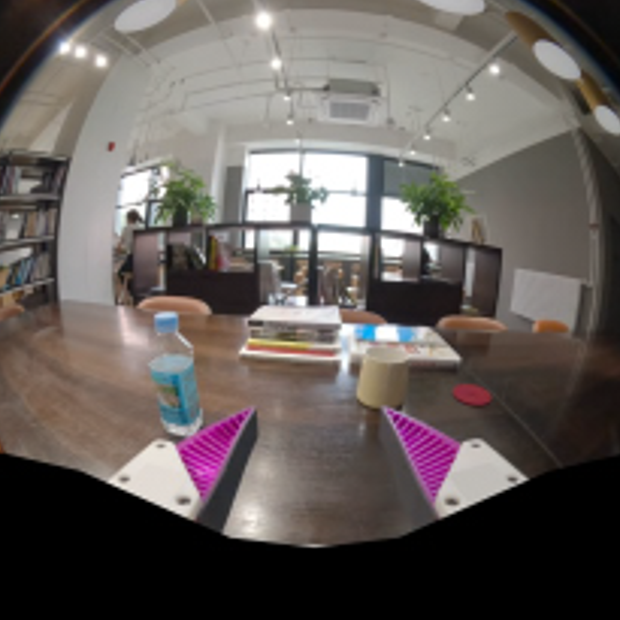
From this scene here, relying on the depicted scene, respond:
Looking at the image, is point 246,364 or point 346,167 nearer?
point 246,364

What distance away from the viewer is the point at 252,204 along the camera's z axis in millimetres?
6024

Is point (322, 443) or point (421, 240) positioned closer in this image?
point (322, 443)

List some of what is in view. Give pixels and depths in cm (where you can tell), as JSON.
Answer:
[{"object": "pale cup", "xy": [379, 379], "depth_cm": 41.0}, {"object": "clear water bottle", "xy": [176, 376]}, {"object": "dark wooden table", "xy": [310, 491], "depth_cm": 24.2}]

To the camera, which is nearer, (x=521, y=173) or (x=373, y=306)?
(x=373, y=306)

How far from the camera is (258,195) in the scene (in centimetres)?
595.1

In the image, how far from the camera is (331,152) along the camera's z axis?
5.607m

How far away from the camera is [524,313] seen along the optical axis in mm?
2859

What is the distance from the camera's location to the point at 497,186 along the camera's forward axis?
344.9cm

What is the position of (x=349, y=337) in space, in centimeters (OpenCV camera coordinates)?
(11.9, 8.2, 79.4)

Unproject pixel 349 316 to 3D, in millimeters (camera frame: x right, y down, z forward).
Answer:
(151, 23, 1014)

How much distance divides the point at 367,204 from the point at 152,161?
5.630m

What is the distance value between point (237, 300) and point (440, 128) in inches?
215.70

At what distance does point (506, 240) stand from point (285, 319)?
4445mm

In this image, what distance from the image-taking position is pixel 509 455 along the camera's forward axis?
24.9cm

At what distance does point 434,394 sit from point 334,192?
614.9 cm

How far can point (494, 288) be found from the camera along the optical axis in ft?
5.559

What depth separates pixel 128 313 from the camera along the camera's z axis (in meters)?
0.938
